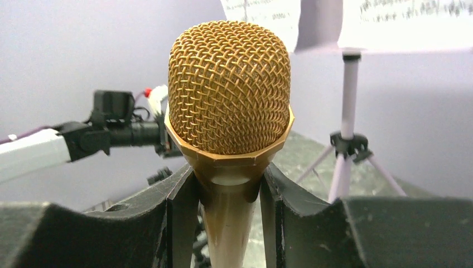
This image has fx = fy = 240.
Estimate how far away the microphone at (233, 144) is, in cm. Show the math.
Real span ≈ 3.7 cm
Edges: (176, 144), (283, 144)
Span in the image = 283 − 176 = 107 px
Distance = focal length × real span ÷ span in the image = 240 × 3.7 ÷ 107 = 8.3 cm
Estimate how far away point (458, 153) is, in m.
0.545
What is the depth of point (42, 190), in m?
0.674
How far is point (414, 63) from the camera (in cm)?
55.4
